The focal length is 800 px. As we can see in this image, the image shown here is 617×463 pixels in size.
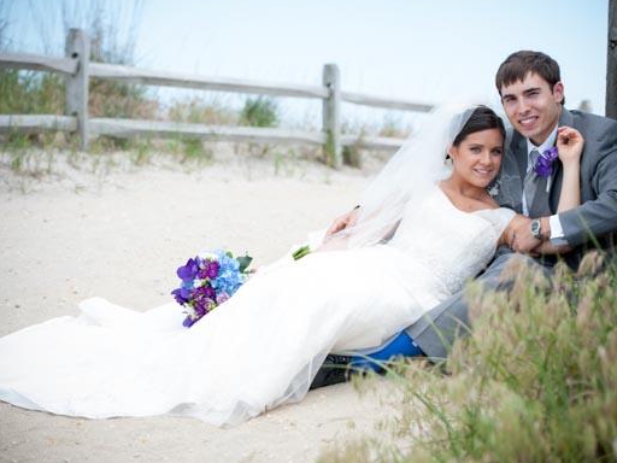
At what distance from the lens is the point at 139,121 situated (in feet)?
34.9

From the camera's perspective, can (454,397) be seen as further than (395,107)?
No

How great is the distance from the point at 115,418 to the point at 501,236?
2.18 meters

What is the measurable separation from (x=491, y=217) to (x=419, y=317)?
26.7 inches

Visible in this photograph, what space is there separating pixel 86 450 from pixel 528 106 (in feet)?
8.82

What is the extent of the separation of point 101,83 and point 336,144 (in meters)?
3.74

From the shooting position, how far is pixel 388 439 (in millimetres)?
3227

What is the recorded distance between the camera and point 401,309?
4.11 m

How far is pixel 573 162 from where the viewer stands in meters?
3.92

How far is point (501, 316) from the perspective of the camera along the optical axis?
2484 millimetres

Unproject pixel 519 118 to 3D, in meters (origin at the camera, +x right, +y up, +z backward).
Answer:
(1.09, 0.58, -4.10)

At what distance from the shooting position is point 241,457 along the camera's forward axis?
3366 mm

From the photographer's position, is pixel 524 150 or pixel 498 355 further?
pixel 524 150

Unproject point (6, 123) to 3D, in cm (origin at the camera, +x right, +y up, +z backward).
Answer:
(-351, 125, -940)

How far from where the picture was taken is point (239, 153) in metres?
12.1

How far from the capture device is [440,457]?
7.97 feet

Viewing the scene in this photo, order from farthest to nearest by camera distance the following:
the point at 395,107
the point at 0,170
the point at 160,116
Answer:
the point at 395,107 > the point at 160,116 > the point at 0,170

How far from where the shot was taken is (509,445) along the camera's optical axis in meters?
1.93

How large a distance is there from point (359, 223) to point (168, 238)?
12.2 ft

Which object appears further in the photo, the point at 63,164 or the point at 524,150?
the point at 63,164

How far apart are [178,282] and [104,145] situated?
4379mm

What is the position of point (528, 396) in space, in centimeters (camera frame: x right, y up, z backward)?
(68, -51, -244)

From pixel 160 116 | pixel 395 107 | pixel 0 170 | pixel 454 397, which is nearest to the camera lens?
pixel 454 397
